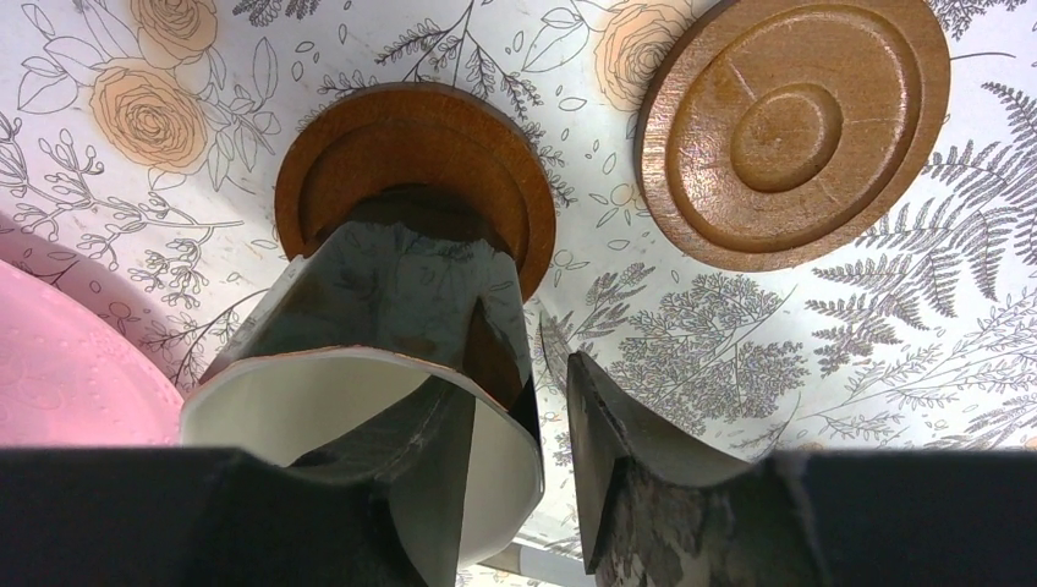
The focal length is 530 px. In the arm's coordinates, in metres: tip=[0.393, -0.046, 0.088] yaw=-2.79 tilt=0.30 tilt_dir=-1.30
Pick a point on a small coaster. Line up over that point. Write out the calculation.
Small coaster: pixel (794, 110)
Going straight down, the gripper lands at: (520, 364)
Offset right in the picture ≈ 0.101 m
Offset up in the picture ≈ 0.049 m
Picture right, in the arm's axes = (cos(yaw), sin(yaw)) = (cos(-2.79), sin(-2.79)) = (-0.939, -0.344)
Picture up, in the arm's axes = (-sin(yaw), cos(yaw)) = (0.344, -0.939)
Move = offset right × picture right + offset up × picture up = 0.101 × (-0.939, -0.344) + 0.049 × (0.344, -0.939) = (-0.078, -0.081) m
Target = tip + move = (0.393, -0.046) + (-0.078, -0.081) = (0.315, -0.127) m
Distance to move = √((-0.078)² + (-0.081)²) = 0.112 m
Lined up before moving (within 0.02 m)? 0.112 ≥ 0.02, so no
